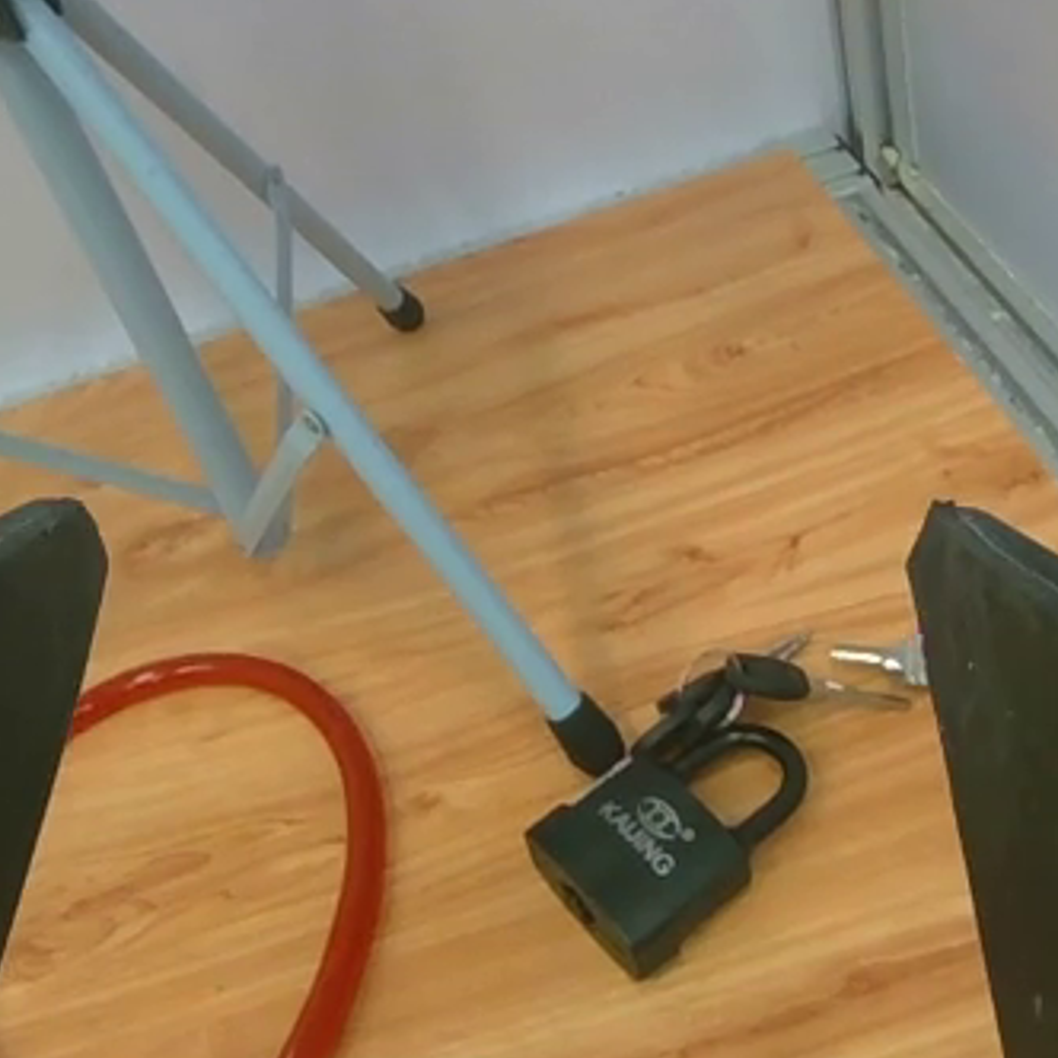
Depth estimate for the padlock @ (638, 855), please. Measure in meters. 0.412 m
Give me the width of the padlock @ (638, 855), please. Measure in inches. 2.1 in
